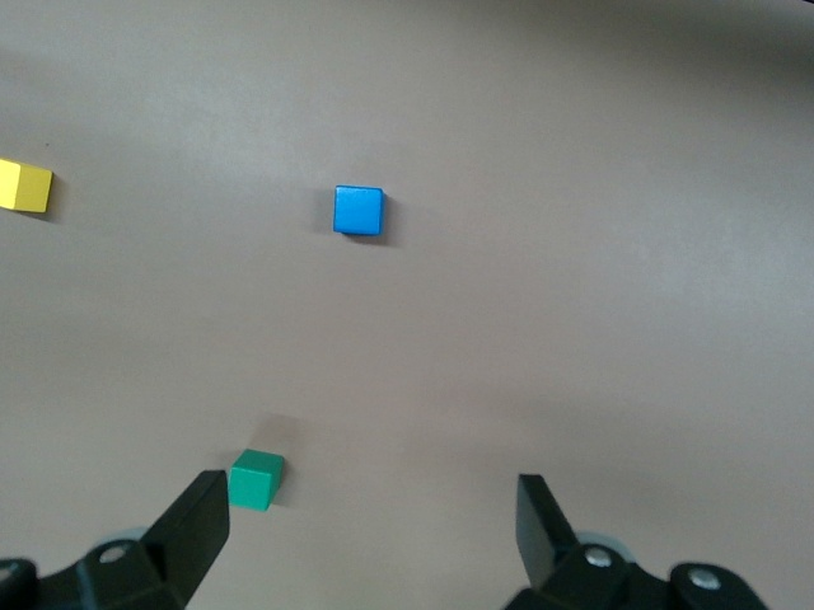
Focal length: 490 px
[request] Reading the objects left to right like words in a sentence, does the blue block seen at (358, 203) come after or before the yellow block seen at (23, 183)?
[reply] After.
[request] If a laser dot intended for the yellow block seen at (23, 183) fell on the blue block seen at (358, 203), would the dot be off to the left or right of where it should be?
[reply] Right.
